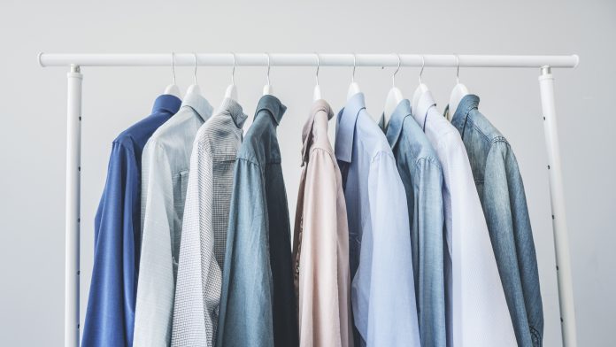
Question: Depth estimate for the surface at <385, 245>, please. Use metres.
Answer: Around 1.65 metres.

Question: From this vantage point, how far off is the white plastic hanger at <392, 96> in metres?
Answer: Around 1.99 metres.

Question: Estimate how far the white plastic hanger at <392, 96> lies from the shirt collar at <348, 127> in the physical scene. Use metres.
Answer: Around 0.19 metres.

